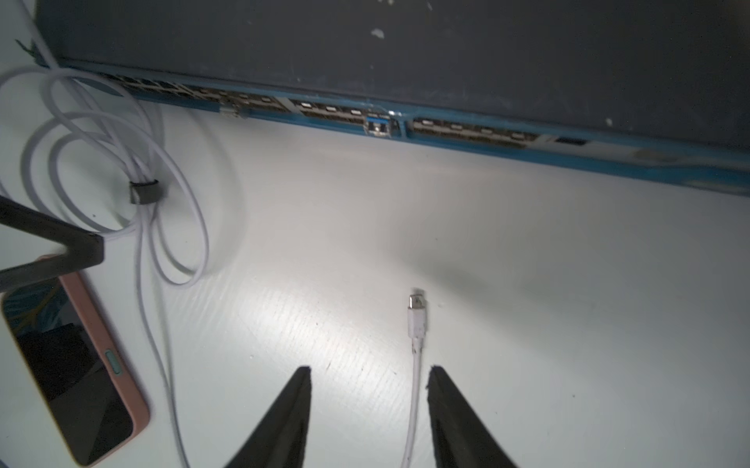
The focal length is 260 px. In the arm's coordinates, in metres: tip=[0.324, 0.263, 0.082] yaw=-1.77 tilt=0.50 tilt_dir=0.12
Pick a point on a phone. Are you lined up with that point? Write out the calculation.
Phone: at (90, 392)
Where the gripper would land: (390, 320)
Offset right in the picture: about -0.231 m
Offset up in the picture: about -0.065 m
Picture right, in the arm's axes = (cos(yaw), sin(yaw)) = (cos(-1.77), sin(-1.77)) = (-0.198, -0.980)
Picture up, in the arm's axes = (-sin(yaw), cos(yaw)) = (0.980, -0.198)
Move = offset right * picture right + offset up * picture up = -0.231 * (-0.198, -0.980) + (-0.065) * (0.980, -0.198) = (-0.018, 0.239) m
Target = tip + move = (0.324, 0.263) + (-0.018, 0.239) = (0.306, 0.502) m
Length of the move = sqrt((-0.018)^2 + 0.239^2) = 0.240 m
Lined up (within 0.02 m)? 0.240 >= 0.02, so no
